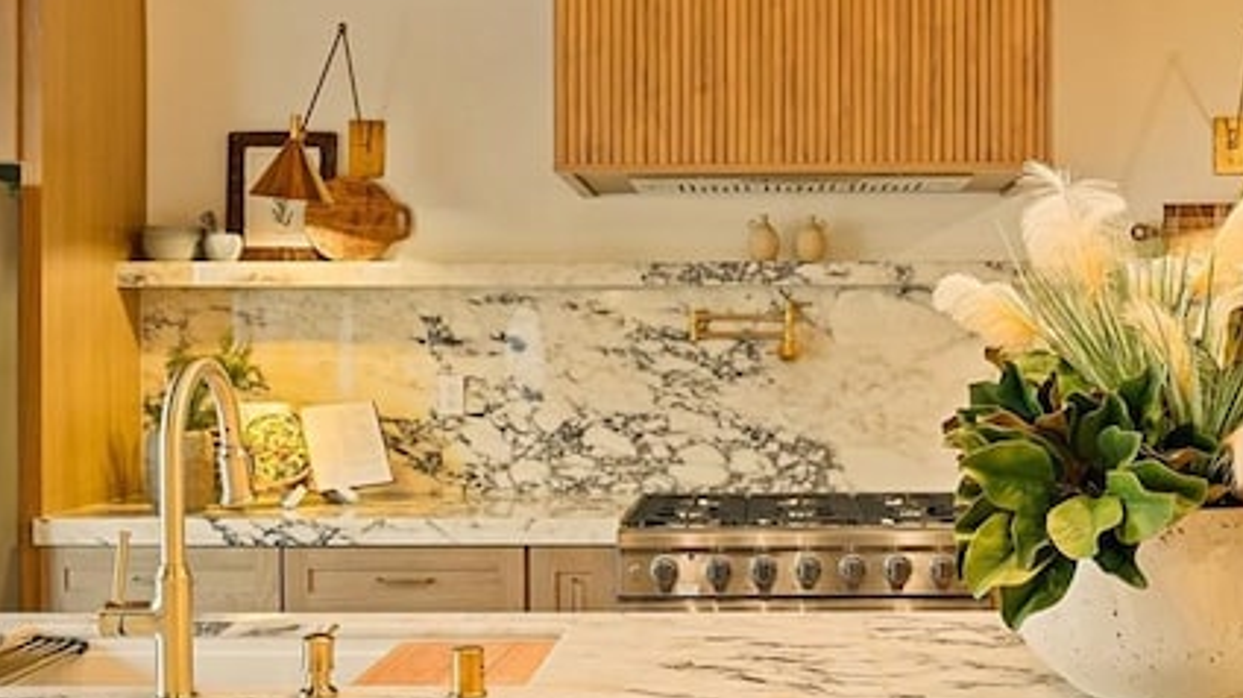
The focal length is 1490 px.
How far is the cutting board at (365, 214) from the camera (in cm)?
397.9
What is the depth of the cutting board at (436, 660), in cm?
190.8
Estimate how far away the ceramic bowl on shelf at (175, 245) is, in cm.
390.0
